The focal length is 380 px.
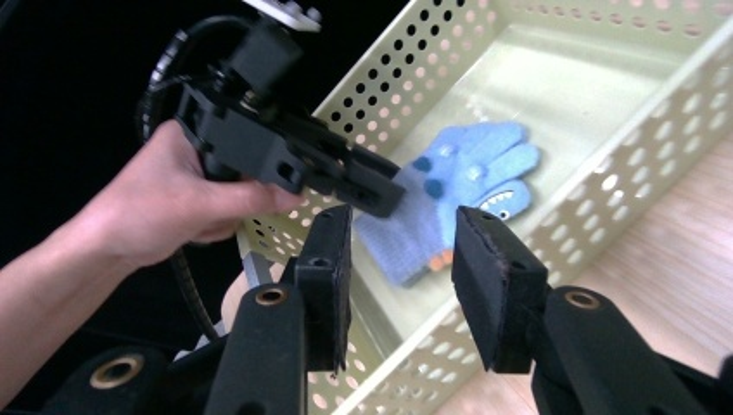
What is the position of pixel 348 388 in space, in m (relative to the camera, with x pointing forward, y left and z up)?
(0.210, 0.010, -0.101)

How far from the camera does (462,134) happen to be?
280mm

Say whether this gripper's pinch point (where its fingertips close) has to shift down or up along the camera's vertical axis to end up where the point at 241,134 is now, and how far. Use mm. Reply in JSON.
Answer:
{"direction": "up", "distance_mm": 45}

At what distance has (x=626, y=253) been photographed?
0.193 meters

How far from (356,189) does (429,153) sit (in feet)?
0.266

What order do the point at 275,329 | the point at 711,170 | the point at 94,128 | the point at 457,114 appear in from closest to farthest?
the point at 275,329 → the point at 711,170 → the point at 457,114 → the point at 94,128

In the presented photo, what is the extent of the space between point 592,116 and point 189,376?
10.36 inches

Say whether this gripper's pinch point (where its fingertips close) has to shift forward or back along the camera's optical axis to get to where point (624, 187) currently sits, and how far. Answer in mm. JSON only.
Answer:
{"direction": "forward", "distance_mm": 57}

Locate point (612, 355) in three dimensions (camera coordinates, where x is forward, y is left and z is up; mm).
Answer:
(54, -36, -21)

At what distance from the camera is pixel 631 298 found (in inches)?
7.22

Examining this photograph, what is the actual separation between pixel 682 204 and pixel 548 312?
17.7cm

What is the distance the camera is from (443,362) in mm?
182

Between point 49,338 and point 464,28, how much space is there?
367 millimetres

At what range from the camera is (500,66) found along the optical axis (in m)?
0.313

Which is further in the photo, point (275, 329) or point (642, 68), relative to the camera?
point (642, 68)

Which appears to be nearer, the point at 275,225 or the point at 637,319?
the point at 637,319

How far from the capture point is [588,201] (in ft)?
0.529

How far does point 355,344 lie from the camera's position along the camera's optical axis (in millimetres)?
251

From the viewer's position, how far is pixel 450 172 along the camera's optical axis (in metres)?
0.261

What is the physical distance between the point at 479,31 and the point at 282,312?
0.327m

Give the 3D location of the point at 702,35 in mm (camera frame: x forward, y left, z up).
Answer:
(200, -180, 92)

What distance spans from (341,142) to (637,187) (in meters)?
0.170

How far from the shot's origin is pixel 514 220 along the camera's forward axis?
0.241 metres

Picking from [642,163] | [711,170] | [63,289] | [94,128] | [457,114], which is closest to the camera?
[642,163]

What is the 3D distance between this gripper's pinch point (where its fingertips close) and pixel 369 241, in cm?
14.7

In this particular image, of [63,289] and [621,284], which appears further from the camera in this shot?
[63,289]

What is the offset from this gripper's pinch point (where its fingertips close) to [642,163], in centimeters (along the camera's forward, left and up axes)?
(5.2, -11.3, 2.6)
